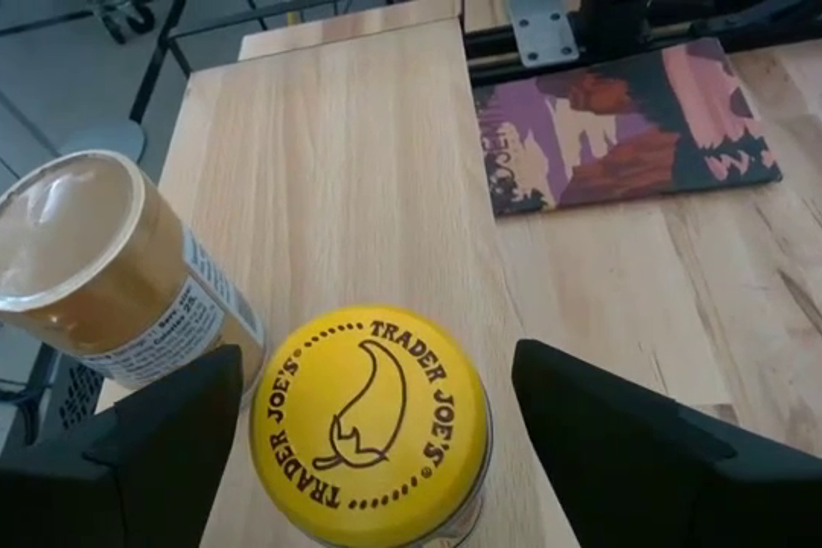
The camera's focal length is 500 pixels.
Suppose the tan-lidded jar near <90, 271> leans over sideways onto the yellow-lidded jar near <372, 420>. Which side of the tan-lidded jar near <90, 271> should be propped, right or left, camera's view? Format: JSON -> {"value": "right"}
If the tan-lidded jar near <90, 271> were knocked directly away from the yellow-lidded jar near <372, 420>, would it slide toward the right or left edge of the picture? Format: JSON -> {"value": "left"}
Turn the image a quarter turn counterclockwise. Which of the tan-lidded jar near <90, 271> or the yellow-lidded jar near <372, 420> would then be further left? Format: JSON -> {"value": "the tan-lidded jar"}
